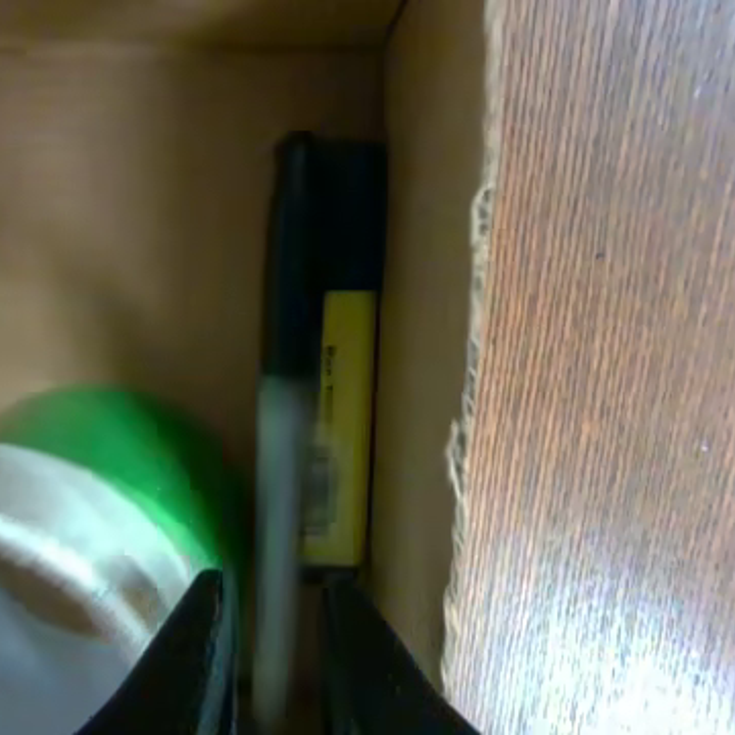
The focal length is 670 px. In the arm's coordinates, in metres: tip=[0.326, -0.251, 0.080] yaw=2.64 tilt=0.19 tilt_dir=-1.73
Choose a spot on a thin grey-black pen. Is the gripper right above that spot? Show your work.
Thin grey-black pen: at (284, 411)
Spot straight below the gripper: (304, 430)
Offset right in the picture ≈ -0.005 m
Offset up in the picture ≈ 0.004 m
Picture right, in the arm's axes = (cos(yaw), sin(yaw)) = (cos(2.64), sin(2.64)) = (-0.877, 0.481)
Picture up, in the arm's axes = (-sin(yaw), cos(yaw)) = (-0.481, -0.877)
Move = offset right · picture right + offset up · picture up = -0.005 · (-0.877, 0.481) + 0.004 · (-0.481, -0.877) = (0.002, -0.006) m
New position = tip + move = (0.326, -0.251) + (0.002, -0.006) = (0.328, -0.257) m
Length of the move = √(0.002² + (-0.006)²) = 0.006 m
Lined up (within 0.02 m)? 0.006 < 0.02, so yes
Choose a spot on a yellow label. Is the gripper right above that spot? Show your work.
Yellow label: at (344, 411)
Spot straight below the gripper: (304, 430)
Offset right in the picture ≈ 0.009 m
Offset up in the picture ≈ 0.004 m
Picture right, in the arm's axes = (cos(yaw), sin(yaw)) = (cos(2.64), sin(2.64)) = (-0.877, 0.481)
Picture up, in the arm's axes = (-sin(yaw), cos(yaw)) = (-0.481, -0.877)
Move = offset right · picture right + offset up · picture up = 0.009 · (-0.877, 0.481) + 0.004 · (-0.481, -0.877) = (-0.010, 0.001) m
New position = tip + move = (0.326, -0.251) + (-0.010, 0.001) = (0.316, -0.250) m
Length of the move = √((-0.010)² + 0.001²) = 0.010 m
Lined up (within 0.02 m)? 0.010 < 0.02, so yes
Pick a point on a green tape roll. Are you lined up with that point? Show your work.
Green tape roll: at (135, 460)
Spot straight below the gripper: (304, 430)
Offset right in the picture ≈ -0.037 m
Offset up in the picture ≈ -0.002 m
Picture right, in the arm's axes = (cos(yaw), sin(yaw)) = (cos(2.64), sin(2.64)) = (-0.877, 0.481)
Picture up, in the arm's axes = (-sin(yaw), cos(yaw)) = (-0.481, -0.877)
Move = offset right · picture right + offset up · picture up = -0.037 · (-0.877, 0.481) + (-0.002) · (-0.481, -0.877) = (0.033, -0.016) m
New position = tip + move = (0.326, -0.251) + (0.033, -0.016) = (0.359, -0.267) m
Length of the move = √(0.033² + (-0.016)²) = 0.037 m
Lined up (within 0.02 m)? 0.037 ≥ 0.02, so no
